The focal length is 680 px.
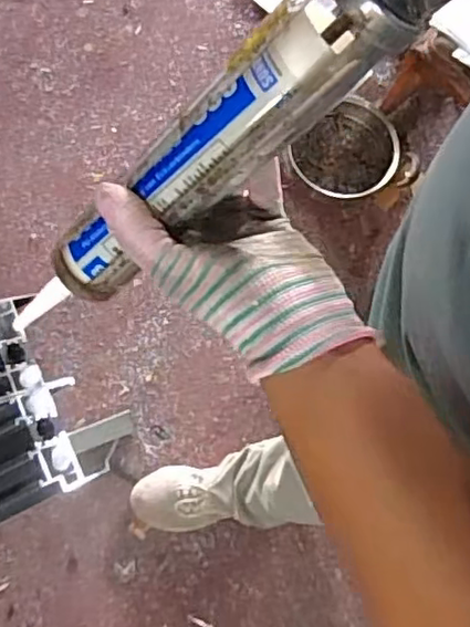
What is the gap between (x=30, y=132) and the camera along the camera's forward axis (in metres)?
1.43

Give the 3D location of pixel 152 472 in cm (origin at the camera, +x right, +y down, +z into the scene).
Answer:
(-16.0, 28.7, 131.9)

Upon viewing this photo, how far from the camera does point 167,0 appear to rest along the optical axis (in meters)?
1.53

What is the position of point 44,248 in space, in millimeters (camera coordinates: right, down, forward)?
(-406, -141, 1409)

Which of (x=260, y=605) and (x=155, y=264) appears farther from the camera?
(x=260, y=605)

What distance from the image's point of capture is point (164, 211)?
359 millimetres

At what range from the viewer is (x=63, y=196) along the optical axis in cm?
142.4

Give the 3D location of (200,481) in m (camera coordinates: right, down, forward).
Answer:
(-0.066, 0.286, 1.258)

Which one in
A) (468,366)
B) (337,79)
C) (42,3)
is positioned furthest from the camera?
(42,3)

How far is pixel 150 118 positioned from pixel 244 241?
3.858 ft

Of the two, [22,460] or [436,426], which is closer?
[436,426]

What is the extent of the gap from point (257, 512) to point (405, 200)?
710mm

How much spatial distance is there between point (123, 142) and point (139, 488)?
2.358ft

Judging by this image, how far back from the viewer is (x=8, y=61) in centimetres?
144.9

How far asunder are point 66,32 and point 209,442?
963 millimetres

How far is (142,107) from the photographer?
1.47 meters

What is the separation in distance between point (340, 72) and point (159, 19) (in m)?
1.39

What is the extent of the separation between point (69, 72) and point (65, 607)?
3.546 ft

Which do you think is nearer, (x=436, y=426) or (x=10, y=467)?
(x=436, y=426)

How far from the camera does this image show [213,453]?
135.2 cm

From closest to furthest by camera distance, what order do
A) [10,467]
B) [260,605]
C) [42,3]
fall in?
[10,467] → [260,605] → [42,3]

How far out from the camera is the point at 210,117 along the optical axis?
33.0 cm

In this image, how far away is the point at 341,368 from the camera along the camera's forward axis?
1.144 feet
